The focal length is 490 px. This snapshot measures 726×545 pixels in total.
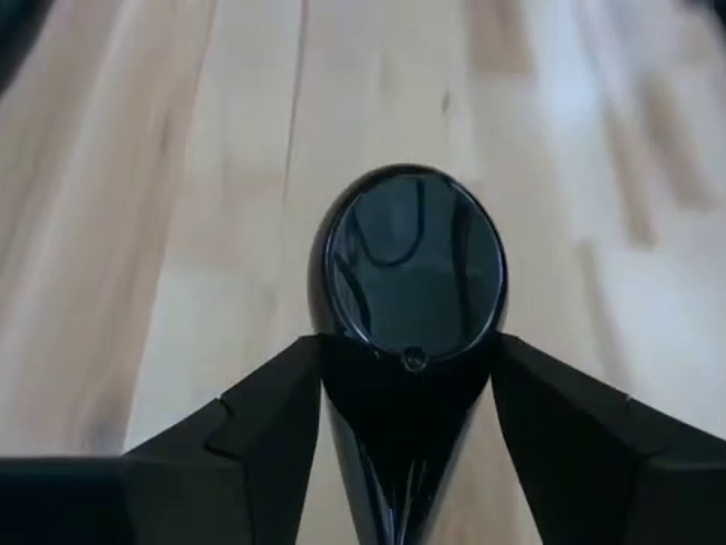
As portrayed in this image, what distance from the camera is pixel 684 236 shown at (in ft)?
0.79

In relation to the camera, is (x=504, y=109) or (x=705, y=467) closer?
(x=705, y=467)

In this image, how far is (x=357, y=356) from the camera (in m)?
0.10

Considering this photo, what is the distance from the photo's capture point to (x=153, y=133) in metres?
0.21

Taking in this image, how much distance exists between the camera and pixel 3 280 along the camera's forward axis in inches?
6.88

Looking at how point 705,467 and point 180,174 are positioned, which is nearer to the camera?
point 705,467

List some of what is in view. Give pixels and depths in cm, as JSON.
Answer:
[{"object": "glossy black teardrop mini plate", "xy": [410, 271], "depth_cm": 10.6}]

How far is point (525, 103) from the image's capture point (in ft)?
0.86

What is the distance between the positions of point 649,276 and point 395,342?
17.8 centimetres

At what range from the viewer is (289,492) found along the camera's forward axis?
79 mm

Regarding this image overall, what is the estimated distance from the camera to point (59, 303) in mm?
174

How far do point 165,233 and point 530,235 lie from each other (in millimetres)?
157

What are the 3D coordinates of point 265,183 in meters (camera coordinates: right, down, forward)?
(-0.042, -0.038, 0.212)

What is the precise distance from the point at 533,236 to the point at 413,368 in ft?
0.48

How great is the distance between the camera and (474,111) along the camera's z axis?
253mm

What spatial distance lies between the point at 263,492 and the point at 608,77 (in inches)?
12.07

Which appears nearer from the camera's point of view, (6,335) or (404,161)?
(6,335)

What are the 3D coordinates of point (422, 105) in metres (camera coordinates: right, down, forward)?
(0.030, -0.085, 0.249)
